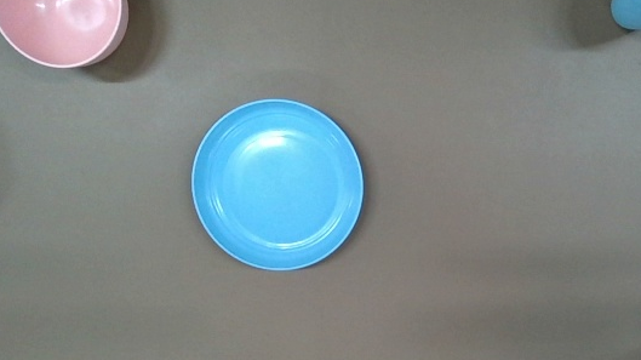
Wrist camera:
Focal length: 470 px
breadth of the light blue plate ... 20.1 cm
the pink bowl at (x=56, y=0) / the light blue plate at (x=278, y=183) distance ... 31.6 cm
